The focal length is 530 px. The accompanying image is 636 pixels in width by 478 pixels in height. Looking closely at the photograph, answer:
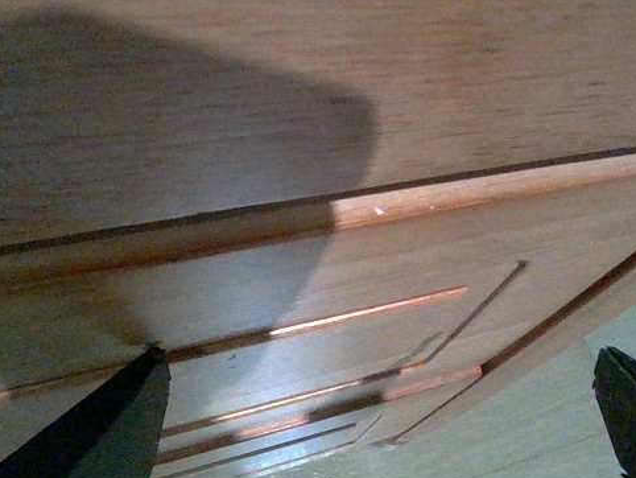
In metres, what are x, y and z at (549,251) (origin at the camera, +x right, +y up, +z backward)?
(0.050, -0.003, -0.111)

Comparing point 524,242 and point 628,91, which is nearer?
point 628,91

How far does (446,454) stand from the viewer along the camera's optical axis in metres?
0.447

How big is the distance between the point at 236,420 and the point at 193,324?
0.085 metres

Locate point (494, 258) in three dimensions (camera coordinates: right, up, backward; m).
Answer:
(0.035, -0.004, -0.103)

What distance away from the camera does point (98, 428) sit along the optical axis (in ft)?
0.248

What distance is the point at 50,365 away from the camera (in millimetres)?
92

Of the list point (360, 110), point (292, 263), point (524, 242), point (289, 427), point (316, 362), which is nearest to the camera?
point (360, 110)

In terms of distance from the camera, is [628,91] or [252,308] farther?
[252,308]

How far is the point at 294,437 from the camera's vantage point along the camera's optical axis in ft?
0.785

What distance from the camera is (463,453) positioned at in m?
0.449

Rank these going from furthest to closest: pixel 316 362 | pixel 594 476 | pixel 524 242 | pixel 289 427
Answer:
pixel 594 476, pixel 289 427, pixel 316 362, pixel 524 242

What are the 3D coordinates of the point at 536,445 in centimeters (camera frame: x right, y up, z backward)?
(19.6, -18.6, -46.1)

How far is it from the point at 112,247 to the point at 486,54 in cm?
4.9

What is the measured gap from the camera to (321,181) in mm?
66

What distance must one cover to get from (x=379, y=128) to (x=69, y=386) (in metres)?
0.081

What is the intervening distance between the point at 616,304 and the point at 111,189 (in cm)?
17.1

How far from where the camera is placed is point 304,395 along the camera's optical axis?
16.3 centimetres

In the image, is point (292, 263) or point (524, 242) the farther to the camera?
point (524, 242)

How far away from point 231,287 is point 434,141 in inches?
1.49

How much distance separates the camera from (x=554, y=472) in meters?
0.450

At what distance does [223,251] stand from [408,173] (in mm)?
27

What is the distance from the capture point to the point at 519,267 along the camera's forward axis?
0.379 ft
